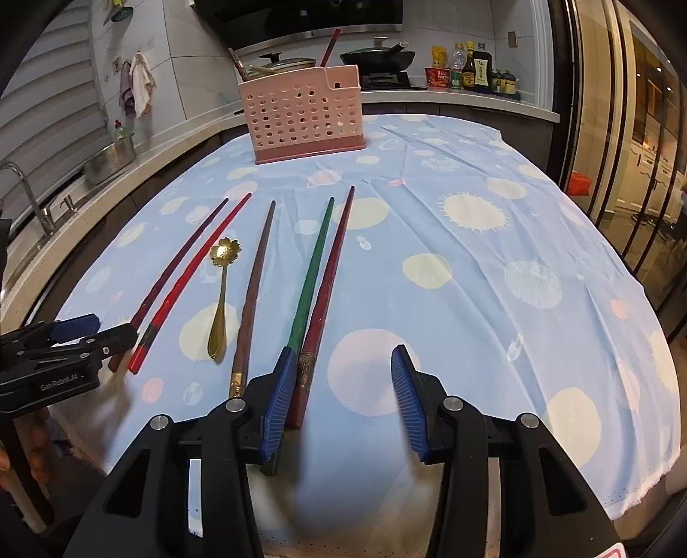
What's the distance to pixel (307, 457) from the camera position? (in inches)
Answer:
3.9
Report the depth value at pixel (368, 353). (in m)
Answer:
0.135
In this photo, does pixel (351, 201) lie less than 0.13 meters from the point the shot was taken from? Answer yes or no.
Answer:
no
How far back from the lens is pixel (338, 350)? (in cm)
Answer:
13.8
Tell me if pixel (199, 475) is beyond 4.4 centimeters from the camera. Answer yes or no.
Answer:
yes
